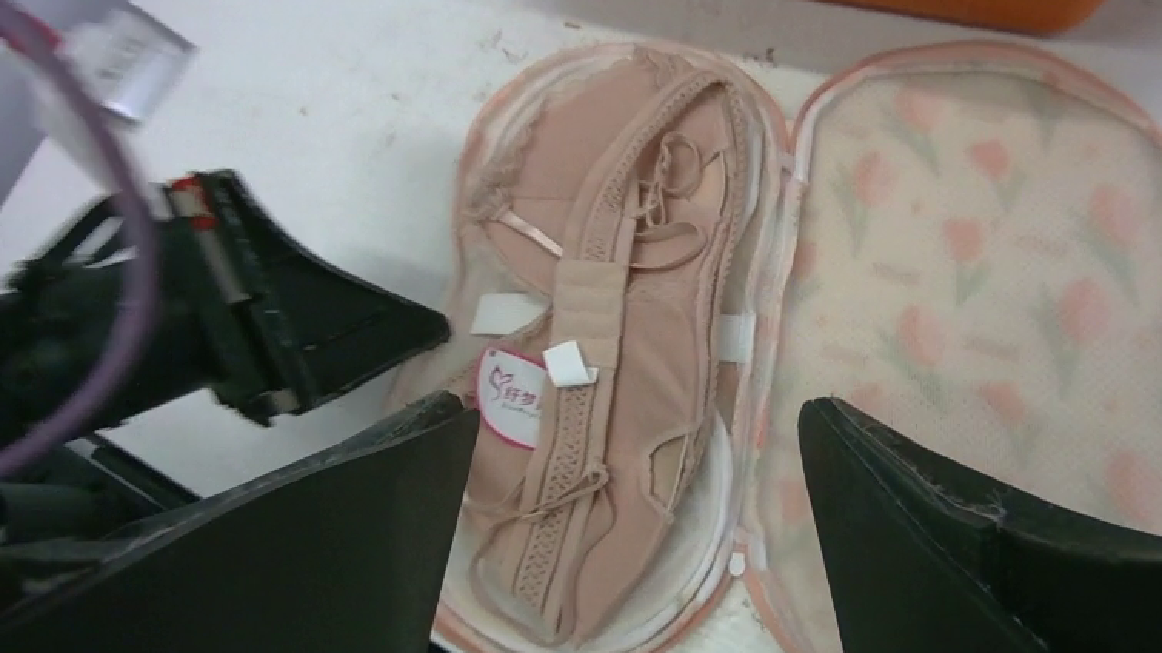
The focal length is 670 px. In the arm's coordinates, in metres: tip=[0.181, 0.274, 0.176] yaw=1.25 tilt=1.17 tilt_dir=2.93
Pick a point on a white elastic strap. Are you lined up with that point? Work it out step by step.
White elastic strap: at (510, 310)
Where the gripper would land if it went straight down: (740, 464)
Gap right in the picture ≈ -0.107 m
Gap up in the picture ≈ 0.074 m
Picture right, in the arm's axes = (cos(yaw), sin(yaw)) = (cos(1.25), sin(1.25)) = (0.315, 0.949)
Picture up, in the arm's axes = (-sin(yaw), cos(yaw)) = (-0.949, 0.315)
Move = gap right × picture right + gap up × picture up = -0.107 × (0.315, 0.949) + 0.074 × (-0.949, 0.315) = (-0.104, -0.078) m
Goal = tip + move = (0.181, 0.274) + (-0.104, -0.078) = (0.077, 0.196) m
Distance to move = √((-0.104)² + (-0.078)²) = 0.130 m
Lined up (within 0.02 m)? 0.130 ≥ 0.02, so no
